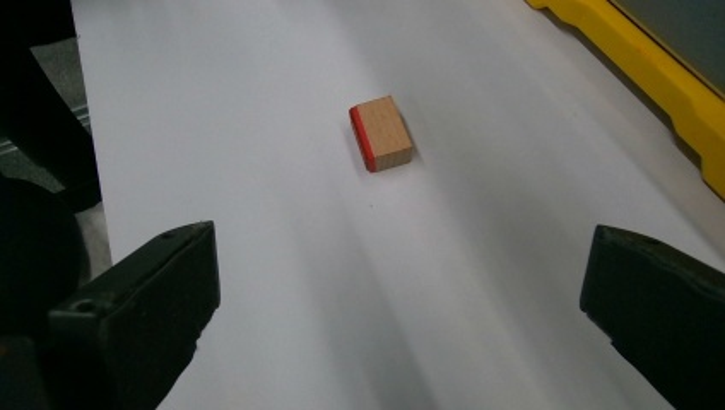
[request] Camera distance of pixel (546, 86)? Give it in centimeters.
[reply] Maybe 21.7 cm.
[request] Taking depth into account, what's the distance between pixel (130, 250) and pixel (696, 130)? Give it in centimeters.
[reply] My estimate is 28.7 cm.
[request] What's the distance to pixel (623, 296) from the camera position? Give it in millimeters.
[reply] Somewhere near 76 mm.
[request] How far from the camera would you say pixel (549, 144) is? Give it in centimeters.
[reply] Pixel (549, 144) sits about 20.1 cm away.
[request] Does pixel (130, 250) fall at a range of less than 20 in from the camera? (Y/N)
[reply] Y.
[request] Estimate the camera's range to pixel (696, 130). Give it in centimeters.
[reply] Pixel (696, 130) sits about 17.9 cm away.
